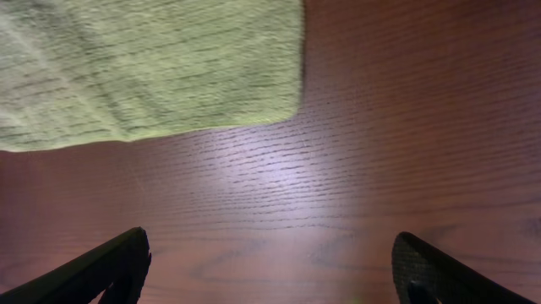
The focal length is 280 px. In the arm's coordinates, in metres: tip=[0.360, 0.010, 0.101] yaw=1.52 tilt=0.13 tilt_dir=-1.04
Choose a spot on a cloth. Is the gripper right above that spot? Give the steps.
Cloth: at (127, 70)
Going straight down, the gripper lands at: (287, 122)
Gap right in the image ≈ -0.115 m
Gap up in the image ≈ 0.033 m
Image right, in the arm's axes = (cos(yaw), sin(yaw)) = (cos(1.52), sin(1.52)) = (0.051, 0.999)
Image up, in the arm's axes = (-sin(yaw), cos(yaw)) = (-0.999, 0.051)
Move = gap right × image right + gap up × image up = -0.115 × (0.051, 0.999) + 0.033 × (-0.999, 0.051) = (-0.039, -0.113) m
New position = tip + move = (0.360, 0.010) + (-0.039, -0.113) = (0.321, -0.103) m
Distance to move = √((-0.039)² + (-0.113)²) = 0.120 m
Lined up (within 0.02 m)? 0.120 ≥ 0.02, so no
